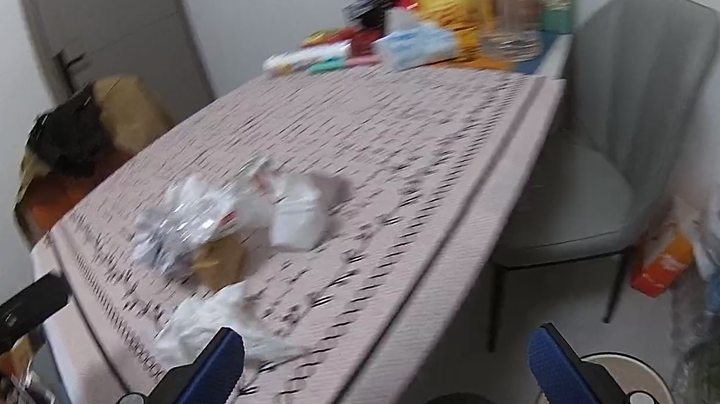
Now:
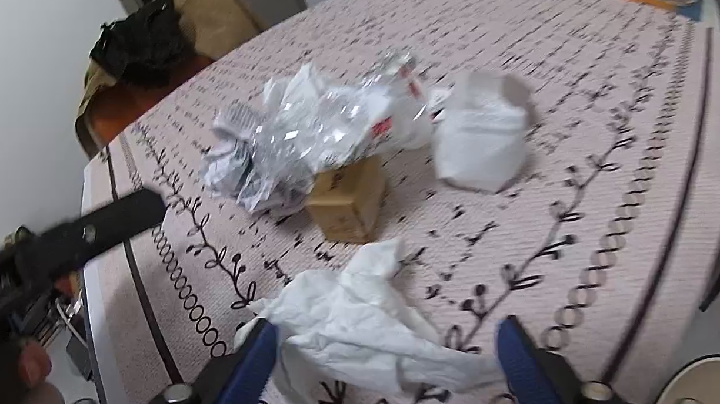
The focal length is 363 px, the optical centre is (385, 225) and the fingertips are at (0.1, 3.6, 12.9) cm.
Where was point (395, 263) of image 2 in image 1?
[242, 296]
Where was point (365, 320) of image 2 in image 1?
[216, 319]
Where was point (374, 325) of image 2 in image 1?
[220, 323]
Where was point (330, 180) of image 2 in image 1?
[207, 252]
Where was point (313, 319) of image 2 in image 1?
[191, 322]
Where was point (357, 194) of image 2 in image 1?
[221, 259]
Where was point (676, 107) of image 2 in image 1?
[469, 162]
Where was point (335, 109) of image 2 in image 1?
[205, 207]
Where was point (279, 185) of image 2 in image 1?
[178, 257]
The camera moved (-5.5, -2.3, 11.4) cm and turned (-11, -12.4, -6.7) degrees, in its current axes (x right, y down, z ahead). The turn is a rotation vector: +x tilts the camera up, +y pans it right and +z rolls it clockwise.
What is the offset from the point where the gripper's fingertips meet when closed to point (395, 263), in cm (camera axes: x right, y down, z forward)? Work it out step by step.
In image 1: (242, 296)
Lens distortion: too large to triangulate
Estimated depth ~ 15.2 cm
Right of the camera = (x - centre x) * depth / focal length = (395 - 385) * 15.2 / 363 = 0.4 cm
Down from the camera = (y - centre y) * depth / focal length = (263 - 225) * 15.2 / 363 = 1.6 cm
Offset = (right, down, depth) - fingertips = (0.4, 1.6, 15.2) - (0.1, 3.6, 12.9) = (0.3, -2.0, 2.3) cm
Between the fingers? no
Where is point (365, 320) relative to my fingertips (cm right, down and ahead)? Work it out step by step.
In image 1: (216, 319)
Lens distortion: too large to triangulate
Estimated depth ~ 11.5 cm
Right of the camera = (x - centre x) * depth / focal length = (365 - 385) * 11.5 / 363 = -0.6 cm
Down from the camera = (y - centre y) * depth / focal length = (320 - 225) * 11.5 / 363 = 3.0 cm
Offset = (right, down, depth) - fingertips = (-0.6, 3.0, 11.5) - (0.1, 3.6, 12.9) = (-0.7, -0.6, -1.4) cm
Between the fingers? yes
